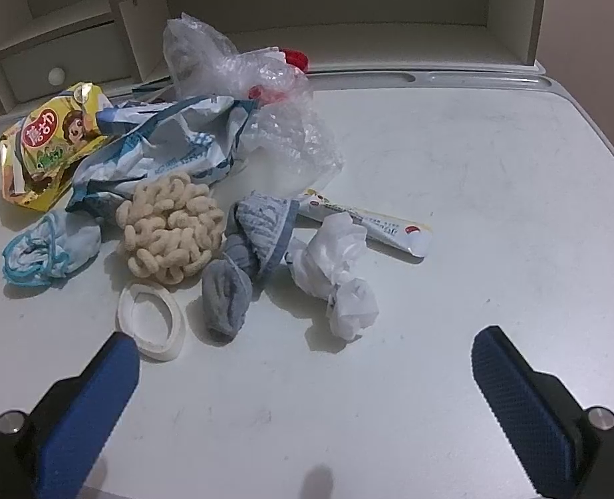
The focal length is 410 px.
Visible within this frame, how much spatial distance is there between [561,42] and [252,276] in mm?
684

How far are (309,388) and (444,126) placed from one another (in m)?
0.253

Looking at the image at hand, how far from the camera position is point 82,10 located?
42.8 cm

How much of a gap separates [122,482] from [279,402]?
0.093 meters

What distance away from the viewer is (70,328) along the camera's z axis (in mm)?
231

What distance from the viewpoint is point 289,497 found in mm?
161

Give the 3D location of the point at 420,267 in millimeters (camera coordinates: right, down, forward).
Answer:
(68, 11, 239)

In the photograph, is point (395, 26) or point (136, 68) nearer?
point (136, 68)

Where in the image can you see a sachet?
(371, 226)

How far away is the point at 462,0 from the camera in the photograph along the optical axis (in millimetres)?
482

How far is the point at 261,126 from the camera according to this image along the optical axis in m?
0.260

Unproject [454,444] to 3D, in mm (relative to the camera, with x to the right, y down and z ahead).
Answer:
(69, 93, 169)

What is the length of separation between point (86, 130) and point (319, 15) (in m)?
0.363

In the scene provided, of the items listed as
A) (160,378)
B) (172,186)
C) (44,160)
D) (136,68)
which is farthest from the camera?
(136,68)

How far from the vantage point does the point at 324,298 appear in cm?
21.8

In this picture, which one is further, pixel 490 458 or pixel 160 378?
pixel 160 378

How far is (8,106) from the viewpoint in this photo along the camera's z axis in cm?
48.3

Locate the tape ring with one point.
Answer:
(153, 314)

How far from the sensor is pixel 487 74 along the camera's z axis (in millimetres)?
397
